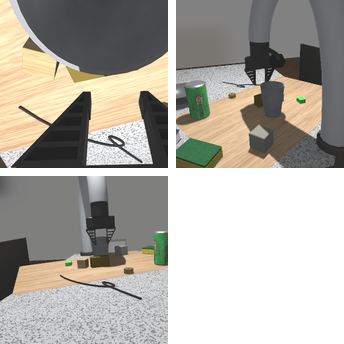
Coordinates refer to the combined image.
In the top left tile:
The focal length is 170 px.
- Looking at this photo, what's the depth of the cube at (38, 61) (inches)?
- 7.3 in
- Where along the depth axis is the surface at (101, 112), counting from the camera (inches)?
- 11.5 in
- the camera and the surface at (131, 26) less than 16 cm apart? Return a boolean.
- true
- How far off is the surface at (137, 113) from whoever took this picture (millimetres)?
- 286 mm
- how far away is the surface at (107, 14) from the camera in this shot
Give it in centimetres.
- 13.6 cm
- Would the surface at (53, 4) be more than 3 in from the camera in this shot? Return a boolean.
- true
